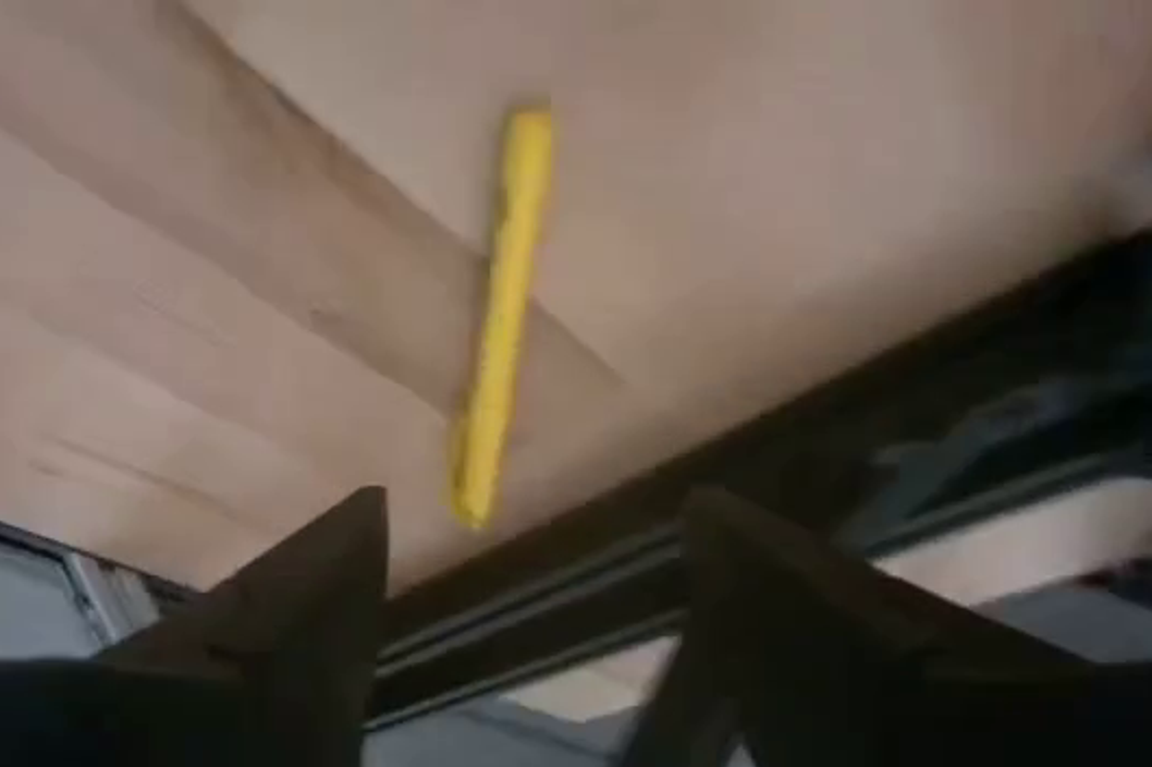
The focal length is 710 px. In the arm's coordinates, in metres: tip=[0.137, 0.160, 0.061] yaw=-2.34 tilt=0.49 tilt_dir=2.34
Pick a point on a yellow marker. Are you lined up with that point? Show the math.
Yellow marker: at (501, 308)
Spot straight below the gripper: (531, 256)
Error right in the image ≈ -0.006 m
Error up in the image ≈ -0.014 m
Image right, in the arm's axes = (cos(yaw), sin(yaw)) = (cos(-2.34), sin(-2.34)) = (-0.696, -0.718)
Image up, in the arm's axes = (-sin(yaw), cos(yaw)) = (0.718, -0.696)
Move = error right × image right + error up × image up = -0.006 × (-0.696, -0.718) + (-0.014) × (0.718, -0.696) = (-0.006, 0.014) m
Goal = tip + move = (0.137, 0.160) + (-0.006, 0.014) = (0.131, 0.174) m
Length of the move = √((-0.006)² + 0.014²) = 0.015 m
Lined up (within 0.02 m)? 0.015 < 0.02, so yes
